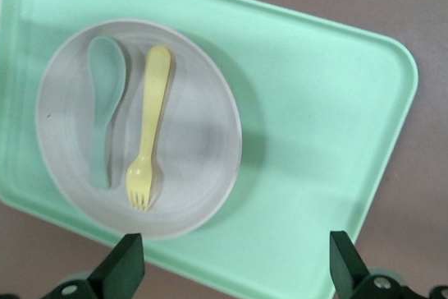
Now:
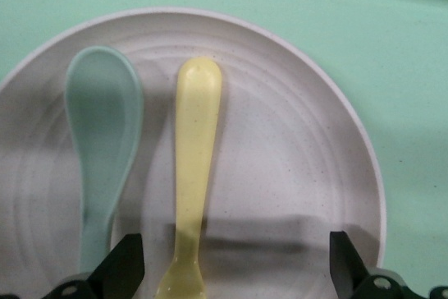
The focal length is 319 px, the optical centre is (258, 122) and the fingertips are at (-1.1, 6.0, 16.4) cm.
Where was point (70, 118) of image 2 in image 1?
[90, 71]
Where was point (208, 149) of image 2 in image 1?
[160, 94]
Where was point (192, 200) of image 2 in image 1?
[150, 119]
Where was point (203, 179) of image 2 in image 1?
[158, 109]
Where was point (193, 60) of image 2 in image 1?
[156, 47]
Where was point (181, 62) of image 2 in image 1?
[150, 47]
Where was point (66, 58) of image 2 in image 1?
[89, 39]
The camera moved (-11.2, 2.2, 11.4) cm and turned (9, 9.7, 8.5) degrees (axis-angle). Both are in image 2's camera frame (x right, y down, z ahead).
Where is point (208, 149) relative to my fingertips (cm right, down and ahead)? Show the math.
In image 1: (160, 94)
Lens distortion: small
Corrected for the turn = (160, 94) rotated by (-9, -9.7, -8.5) degrees = (97, 164)
Parallax in x = 97 - 208 = -111 px
Pixels from centre = 97 - 258 = -161 px
Depth = (focal length × move right - pixels from centre × move ahead) / parallax = (319 × (-11.2) - (-161) × 11.4) / (-111) = (-3572.8 - (-1835.4)) / (-111) = -1737.4 / (-111) = 15.7 cm
Right of the camera = (x - centre x) × depth / focal length = (208 - 258) × 15.7 / 319 = -2.5 cm
Down from the camera = (y - centre y) × depth / focal length = (149 - 122) × 15.7 / 319 = 1.3 cm
From the fingertips = (right, down, depth) - fingertips = (-2.5, 1.3, 15.7) - (-1.1, 6.0, 16.4) = (-1.4, -4.7, -0.7) cm
Between the fingers? no
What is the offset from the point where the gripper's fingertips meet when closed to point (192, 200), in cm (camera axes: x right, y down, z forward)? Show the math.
In image 1: (150, 119)
Lens distortion: small
Corrected for the turn = (150, 119) rotated by (-9, -9.7, -8.5) degrees = (88, 193)
Parallax in x = 88 - 192 = -104 px
Pixels from centre = 88 - 258 = -170 px
Depth = (focal length × move right - pixels from centre × move ahead) / parallax = (319 × (-11.2) - (-170) × 11.4) / (-104) = (-3572.8 - (-1938)) / (-104) = -1634.8 / (-104) = 15.7 cm
Right of the camera = (x - centre x) × depth / focal length = (192 - 258) × 15.7 / 319 = -3.2 cm
Down from the camera = (y - centre y) × depth / focal length = (200 - 122) × 15.7 / 319 = 3.8 cm
From the fingertips = (right, down, depth) - fingertips = (-3.2, 3.8, 15.7) - (-1.1, 6.0, 16.4) = (-2.1, -2.2, -0.7) cm
Between the fingers? no
